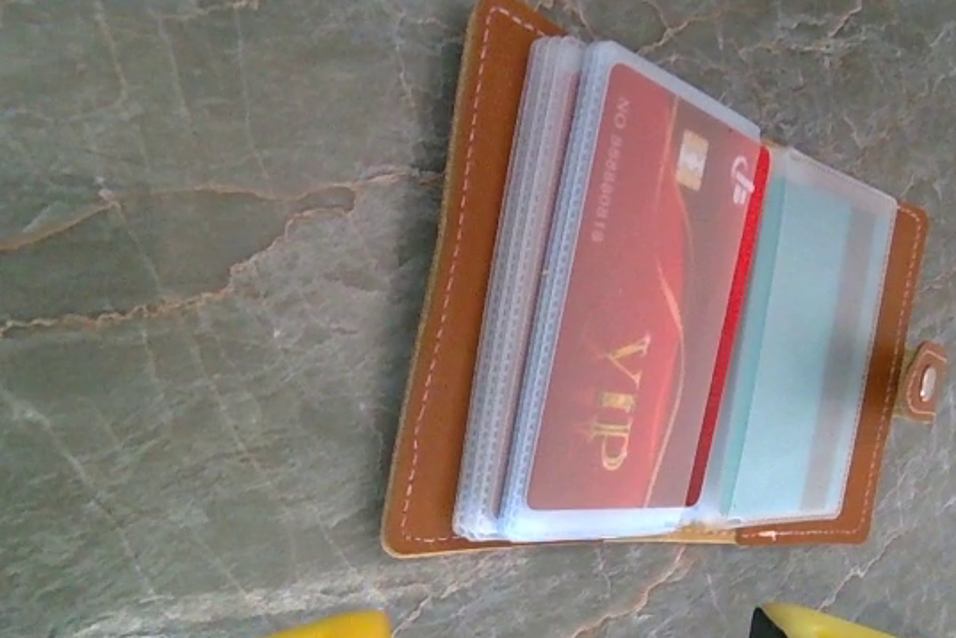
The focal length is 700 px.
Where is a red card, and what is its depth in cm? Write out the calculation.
Location: (673, 168)
Opposite edges: (607, 506), (687, 102)
Span in pixels = sqrt((687 - 607)**2 + (506 - 102)**2) = 412 px
Real span ~ 8.5 cm
Depth = focal length * real span / span in pixels = 700 * 8.5 / 412 = 14.4 cm
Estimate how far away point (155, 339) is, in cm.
10.9
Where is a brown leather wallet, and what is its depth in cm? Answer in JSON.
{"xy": [504, 25], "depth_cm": 12.5}
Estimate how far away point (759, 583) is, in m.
0.210
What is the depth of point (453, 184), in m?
0.123
